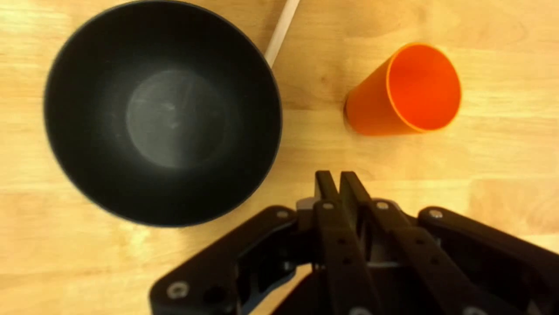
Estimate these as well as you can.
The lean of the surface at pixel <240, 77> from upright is 27°.
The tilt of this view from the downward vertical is 14°.
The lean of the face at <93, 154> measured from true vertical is 23°.
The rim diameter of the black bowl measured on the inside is 16.3 cm.
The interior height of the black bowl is 6.2 cm.
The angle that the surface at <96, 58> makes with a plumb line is 22°.
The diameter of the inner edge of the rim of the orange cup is 6.0 cm.
